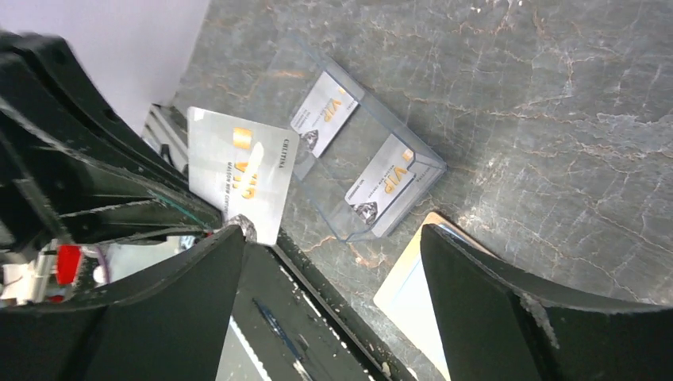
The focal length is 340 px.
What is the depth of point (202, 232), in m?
0.222
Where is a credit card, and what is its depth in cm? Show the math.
Location: (241, 150)
Endpoints: (190, 167), (287, 189)
Size in the image = √((287 - 190)² + (189 - 167)²) = 99 px
Real size ≈ 5.3 cm
Depth = focal length · real size / size in the image = 340 · 5.3 / 99 = 18.2 cm
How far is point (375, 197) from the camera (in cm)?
33.2
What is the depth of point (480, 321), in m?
0.090
